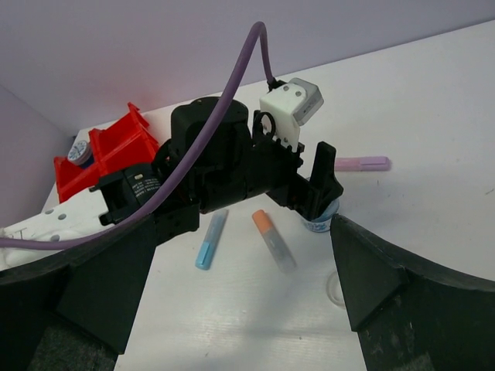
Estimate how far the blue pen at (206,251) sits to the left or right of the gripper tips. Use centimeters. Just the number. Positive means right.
-7.8
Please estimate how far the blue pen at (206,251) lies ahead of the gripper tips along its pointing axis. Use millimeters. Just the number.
167
